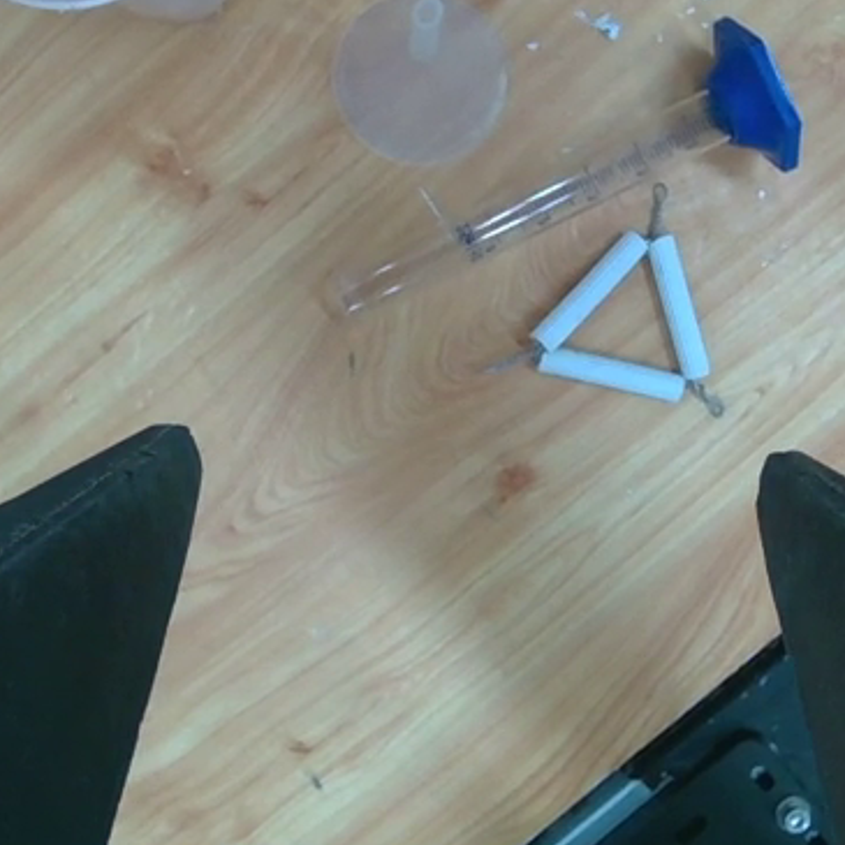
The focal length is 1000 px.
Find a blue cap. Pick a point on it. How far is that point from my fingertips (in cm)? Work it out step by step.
Where the fingertips would meet: pixel (473, 459), depth ≈ 14.9 cm
Blue cap: pixel (751, 103), depth ≈ 33.6 cm
Forward = object depth - fingertip depth = 33.6 - 14.9 = 18.7 cm
Right of the fingertips ≈ 9.3 cm
Down from the fingertips ≈ -9.7 cm
Distance = √(forward² + right² + down²) = √(18.7² + 9.3² + (-9.7)²) = 23.0 cm
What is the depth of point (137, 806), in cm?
37.7
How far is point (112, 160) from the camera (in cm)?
36.1
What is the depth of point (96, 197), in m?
0.362
